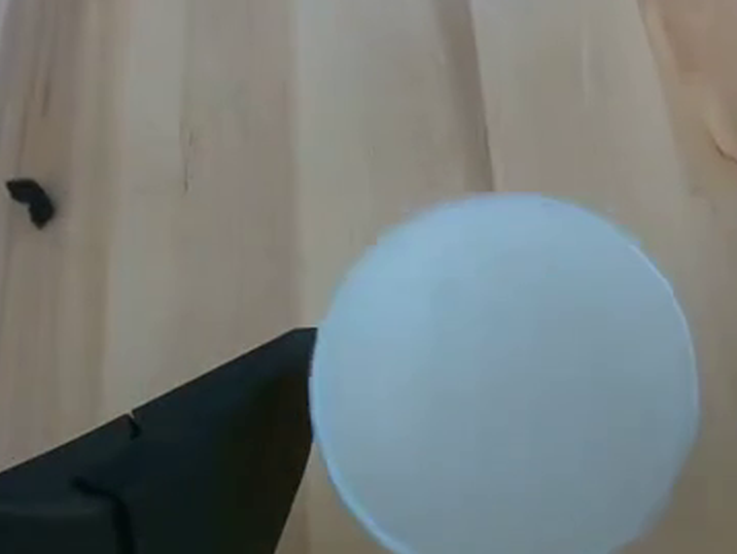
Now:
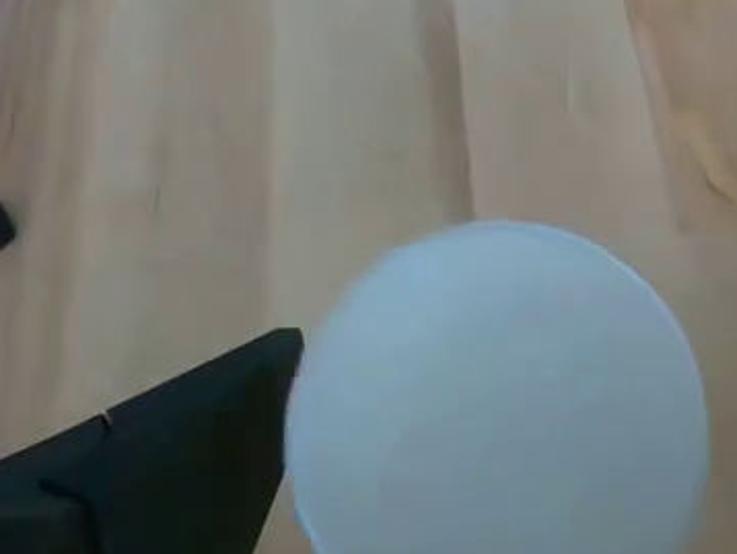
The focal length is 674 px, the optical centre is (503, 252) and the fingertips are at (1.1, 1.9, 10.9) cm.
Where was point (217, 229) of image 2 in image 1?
[247, 209]
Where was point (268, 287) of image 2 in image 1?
[298, 265]
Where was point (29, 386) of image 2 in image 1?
[75, 369]
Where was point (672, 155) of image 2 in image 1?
[681, 122]
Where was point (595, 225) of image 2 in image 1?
[609, 192]
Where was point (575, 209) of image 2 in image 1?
[589, 177]
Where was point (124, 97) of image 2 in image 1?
[152, 80]
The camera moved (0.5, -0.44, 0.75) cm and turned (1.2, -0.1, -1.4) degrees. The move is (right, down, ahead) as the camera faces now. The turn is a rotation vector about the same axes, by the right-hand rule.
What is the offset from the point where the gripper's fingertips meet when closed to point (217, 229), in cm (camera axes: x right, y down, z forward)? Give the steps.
Match in image 1: (247, 209)
Lens distortion: small
With the camera's turn undone = (247, 209) rotated by (-1.2, 0.1, 1.4) degrees = (250, 217)
Shift in x = 250 - 217 = 33 px
Pixels from centre = 250 - 503 = -253 px
Depth = (focal length · move right - pixels from centre · move ahead) / shift = (674 · 0.5 - (-253) · 0.75) / 33 = (337 - (-189.75)) / 33 = 526.75 / 33 = 16.0 cm
Right of the camera = (x - centre x) · depth / focal length = (217 - 503) · 16.0 / 674 = -6.8 cm
Down from the camera = (y - centre y) · depth / focal length = (229 - 252) · 16.0 / 674 = -0.5 cm
From the fingertips = (right, down, depth) - fingertips = (-6.8, -0.5, 16.0) - (1.1, 1.9, 10.9) = (-7.9, -2.4, 5.1) cm
Would closing now pinch that exact spot? no
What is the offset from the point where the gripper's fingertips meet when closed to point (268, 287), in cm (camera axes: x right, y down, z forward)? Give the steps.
Match in image 1: (298, 265)
Lens distortion: small
With the camera's turn undone = (298, 265) rotated by (-1.2, 0.1, 1.4) degrees = (299, 274)
Shift in x = 299 - 268 = 31 px
Pixels from centre = 299 - 503 = -204 px
Depth = (focal length · move right - pixels from centre · move ahead) / shift = (674 · 0.5 - (-204) · 0.75) / 31 = (337 - (-153)) / 31 = 490 / 31 = 15.8 cm
Right of the camera = (x - centre x) · depth / focal length = (268 - 503) · 15.8 / 674 = -5.5 cm
Down from the camera = (y - centre y) · depth / focal length = (287 - 252) · 15.8 / 674 = 0.8 cm
From the fingertips = (right, down, depth) - fingertips = (-5.5, 0.8, 15.8) - (1.1, 1.9, 10.9) = (-6.6, -1.1, 4.9) cm
Would closing now pinch that exact spot? no
